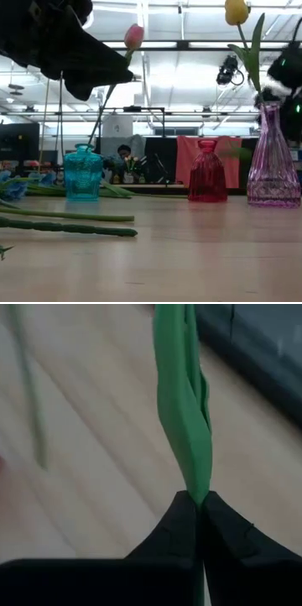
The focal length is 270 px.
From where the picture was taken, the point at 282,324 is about 0.277 metres away.
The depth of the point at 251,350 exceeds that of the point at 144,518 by 0.050 metres.
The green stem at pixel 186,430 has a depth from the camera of 0.098 metres.
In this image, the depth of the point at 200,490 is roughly 0.100 metres.
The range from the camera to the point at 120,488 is 0.193 metres.
